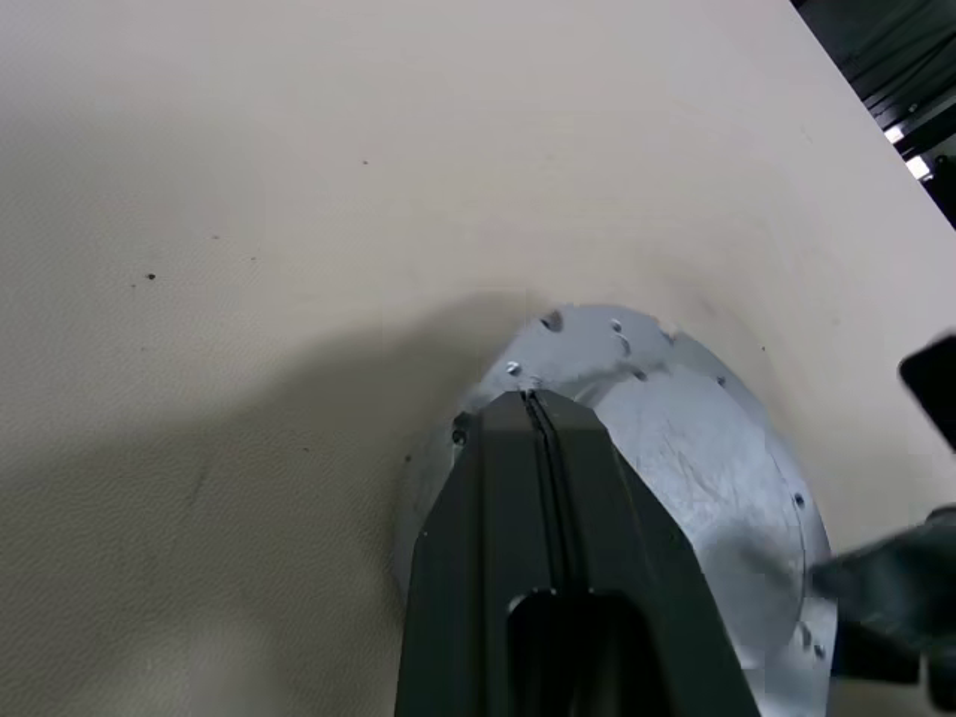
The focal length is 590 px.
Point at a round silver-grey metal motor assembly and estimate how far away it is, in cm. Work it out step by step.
Pixel: (689, 426)
Opposite edges: (529, 325), (834, 631)
Apparent span = sqrt((834 - 529)**2 + (631 - 325)**2) = 432 px
True span ~ 9.1 cm
Depth = focal length * true span / apparent span = 590 * 9.1 / 432 = 12.4 cm
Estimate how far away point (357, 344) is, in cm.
13.3
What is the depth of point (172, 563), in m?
0.098
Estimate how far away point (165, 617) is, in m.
0.095
